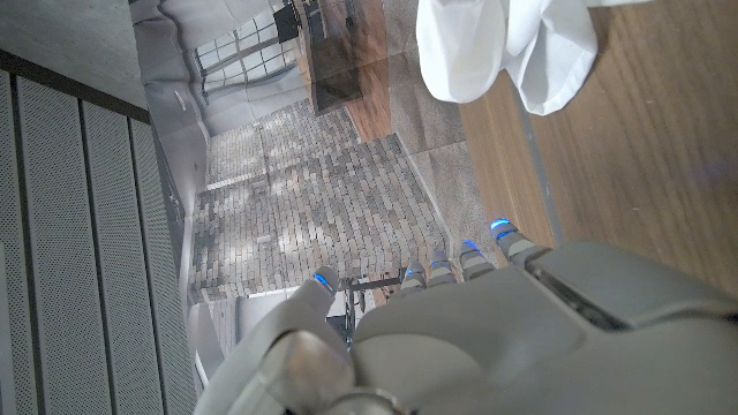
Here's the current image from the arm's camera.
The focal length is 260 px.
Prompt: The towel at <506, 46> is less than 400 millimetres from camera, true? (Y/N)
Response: Y

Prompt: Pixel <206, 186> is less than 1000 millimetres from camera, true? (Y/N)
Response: Y

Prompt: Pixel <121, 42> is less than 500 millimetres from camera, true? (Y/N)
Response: N

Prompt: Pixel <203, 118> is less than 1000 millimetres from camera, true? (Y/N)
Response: Y

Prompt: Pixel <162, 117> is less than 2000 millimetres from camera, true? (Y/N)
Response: Y

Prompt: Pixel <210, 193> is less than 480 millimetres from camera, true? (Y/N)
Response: N

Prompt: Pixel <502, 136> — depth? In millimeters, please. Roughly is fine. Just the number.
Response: 316

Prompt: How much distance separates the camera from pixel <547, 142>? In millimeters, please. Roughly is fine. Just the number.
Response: 217

